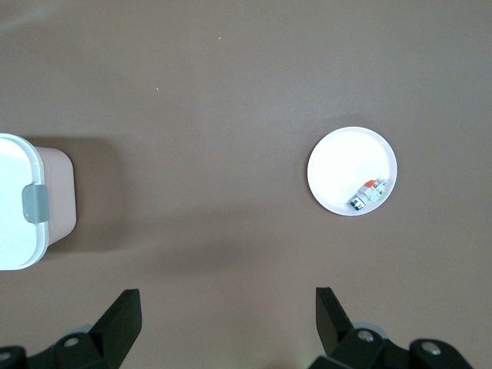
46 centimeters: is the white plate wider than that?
No.
